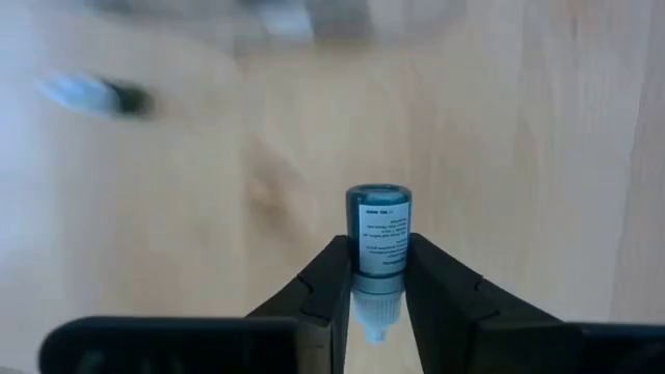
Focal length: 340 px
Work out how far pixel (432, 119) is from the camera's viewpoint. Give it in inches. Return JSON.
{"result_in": 6}
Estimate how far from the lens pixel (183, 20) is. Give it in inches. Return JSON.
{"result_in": 7}
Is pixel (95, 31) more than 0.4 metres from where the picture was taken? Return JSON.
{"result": false}
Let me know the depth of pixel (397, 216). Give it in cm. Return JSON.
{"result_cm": 9}
